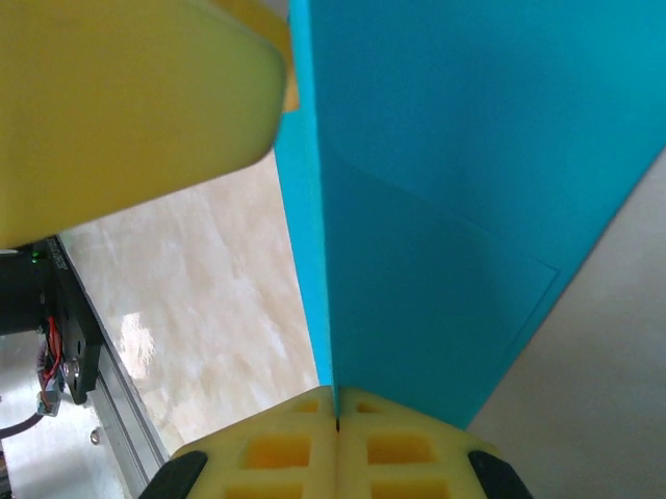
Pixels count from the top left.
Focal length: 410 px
Compute the depth of pixel (362, 456) in camera coordinates. Report lengths in centimeters. A rough figure will do.

6 centimetres

Camera-wise, pixel (510, 338) or pixel (182, 305), which is closer?

Pixel (510, 338)

pixel (518, 218) or pixel (136, 432) nearer to camera

Pixel (518, 218)

What distance separates pixel (506, 357) from the camera? Report lengths in centimeters. A rough figure will do.

8 centimetres

Need depth of pixel (530, 365) from the camera. Report lengths in centimeters. A rough figure will do.

8 centimetres

